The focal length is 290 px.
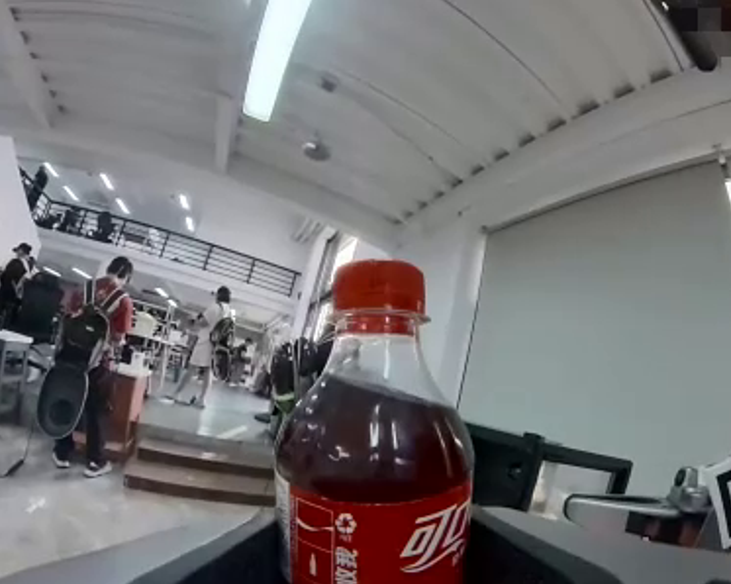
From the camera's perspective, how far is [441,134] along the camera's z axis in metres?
2.034

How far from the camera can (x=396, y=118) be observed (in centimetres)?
200.4

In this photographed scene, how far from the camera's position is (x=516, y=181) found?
1.950m

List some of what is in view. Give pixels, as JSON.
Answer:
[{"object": "bottle", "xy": [373, 496]}]

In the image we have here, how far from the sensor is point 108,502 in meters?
1.149

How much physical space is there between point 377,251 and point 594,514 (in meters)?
3.815

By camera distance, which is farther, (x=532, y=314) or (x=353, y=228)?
(x=353, y=228)

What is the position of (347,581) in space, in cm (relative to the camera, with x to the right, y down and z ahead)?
(-0.6, 8.9, 6.5)

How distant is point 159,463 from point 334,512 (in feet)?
8.626

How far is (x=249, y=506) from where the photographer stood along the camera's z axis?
1710mm

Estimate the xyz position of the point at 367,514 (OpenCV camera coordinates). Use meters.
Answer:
(0.000, 0.064, 0.070)

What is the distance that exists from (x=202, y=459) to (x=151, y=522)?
0.776 meters

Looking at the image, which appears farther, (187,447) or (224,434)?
(224,434)

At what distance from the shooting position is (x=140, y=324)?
346.2 centimetres

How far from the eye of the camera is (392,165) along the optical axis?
97.57 inches

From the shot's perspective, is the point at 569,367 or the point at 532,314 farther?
the point at 532,314

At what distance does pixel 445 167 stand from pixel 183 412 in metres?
3.580

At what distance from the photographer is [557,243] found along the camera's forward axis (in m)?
1.743
